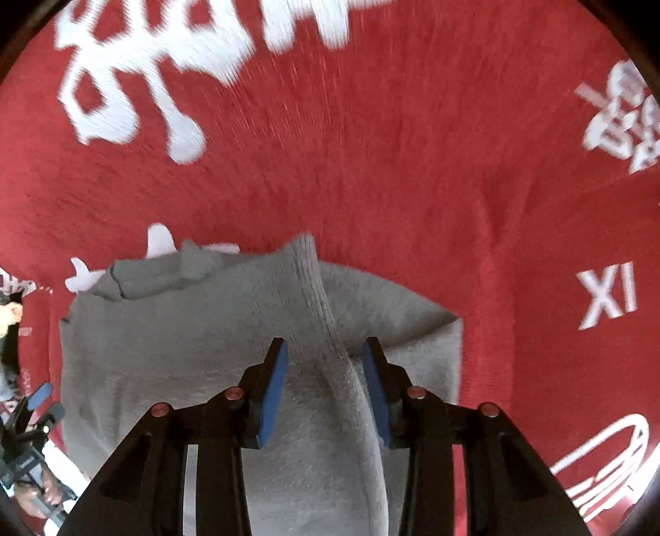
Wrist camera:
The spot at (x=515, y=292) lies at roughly 0.15 meters from the camera.
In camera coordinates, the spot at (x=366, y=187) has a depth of 0.16 meters.
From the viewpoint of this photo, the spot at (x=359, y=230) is 0.16 meters away.
